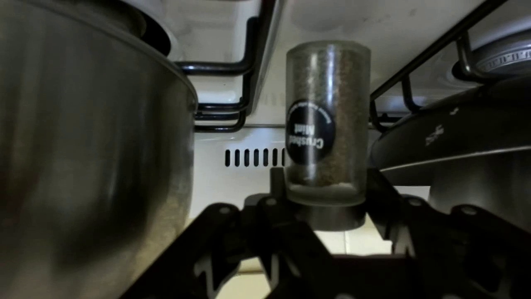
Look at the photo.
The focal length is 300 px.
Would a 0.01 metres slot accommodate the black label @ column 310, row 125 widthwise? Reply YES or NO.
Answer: NO
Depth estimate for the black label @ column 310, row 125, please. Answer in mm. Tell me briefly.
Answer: In camera coordinates, the black label @ column 310, row 125 has a depth of 131 millimetres.
